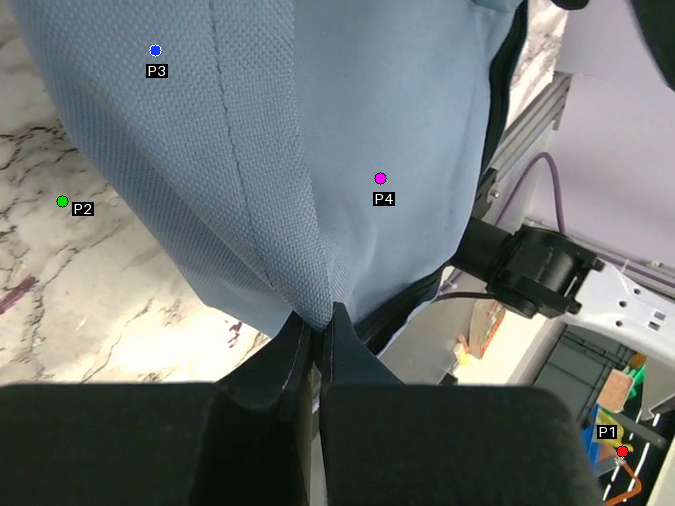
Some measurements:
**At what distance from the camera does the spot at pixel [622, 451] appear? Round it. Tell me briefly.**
244 centimeters from the camera.

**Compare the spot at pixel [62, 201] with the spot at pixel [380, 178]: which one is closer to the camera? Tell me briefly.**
The spot at pixel [62, 201], it seems.

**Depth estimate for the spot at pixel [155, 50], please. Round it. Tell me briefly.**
9 centimeters or so.

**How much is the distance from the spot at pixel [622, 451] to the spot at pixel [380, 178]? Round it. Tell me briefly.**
Estimated: 299 centimeters.

